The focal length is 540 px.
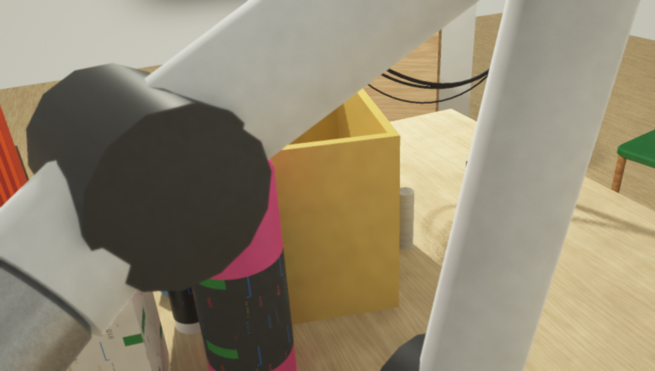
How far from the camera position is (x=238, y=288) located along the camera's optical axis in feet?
1.504

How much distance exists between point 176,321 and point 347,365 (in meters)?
0.204

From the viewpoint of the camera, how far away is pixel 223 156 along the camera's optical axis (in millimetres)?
225

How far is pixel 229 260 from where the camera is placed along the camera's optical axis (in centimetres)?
24.6

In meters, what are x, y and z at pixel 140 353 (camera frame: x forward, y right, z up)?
(0.458, -0.158, -0.142)

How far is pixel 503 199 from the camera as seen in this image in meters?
0.289

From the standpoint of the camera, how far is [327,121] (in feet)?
2.729

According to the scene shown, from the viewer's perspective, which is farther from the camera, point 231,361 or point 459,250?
point 231,361

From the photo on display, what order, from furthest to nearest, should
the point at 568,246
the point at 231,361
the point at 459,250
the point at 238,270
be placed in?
the point at 568,246
the point at 231,361
the point at 238,270
the point at 459,250

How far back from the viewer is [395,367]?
0.366m

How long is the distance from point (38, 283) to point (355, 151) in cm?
37.5

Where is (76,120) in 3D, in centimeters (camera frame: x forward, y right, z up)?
(22.0, -10.2, 2.7)

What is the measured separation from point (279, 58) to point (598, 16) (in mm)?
153

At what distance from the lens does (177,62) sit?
0.232 metres

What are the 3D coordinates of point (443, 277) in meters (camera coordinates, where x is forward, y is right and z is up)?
(0.330, 0.071, -0.056)

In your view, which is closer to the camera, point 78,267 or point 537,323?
point 78,267

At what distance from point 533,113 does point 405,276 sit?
448 mm

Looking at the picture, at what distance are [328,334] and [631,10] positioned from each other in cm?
45.3

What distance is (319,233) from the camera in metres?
0.575

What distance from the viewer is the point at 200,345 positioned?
603mm

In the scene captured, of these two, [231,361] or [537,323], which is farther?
[231,361]

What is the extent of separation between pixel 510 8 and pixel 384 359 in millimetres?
402

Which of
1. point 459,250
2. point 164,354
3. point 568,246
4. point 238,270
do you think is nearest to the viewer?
point 459,250
